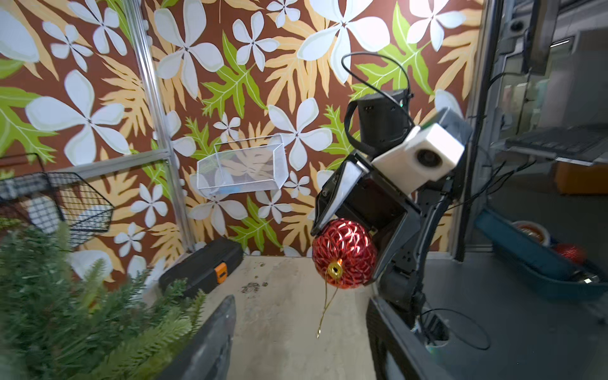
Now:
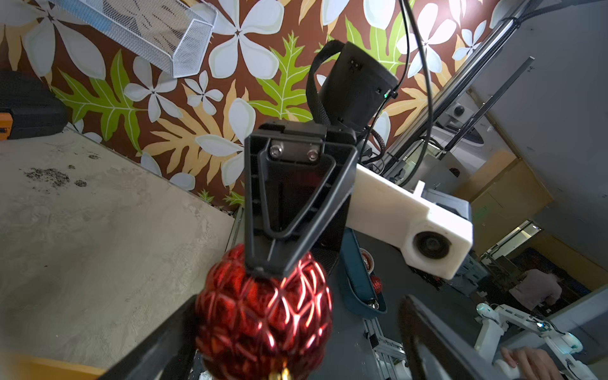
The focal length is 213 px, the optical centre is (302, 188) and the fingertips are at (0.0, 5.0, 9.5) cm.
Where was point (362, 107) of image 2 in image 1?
[389, 125]
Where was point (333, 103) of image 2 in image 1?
[371, 136]
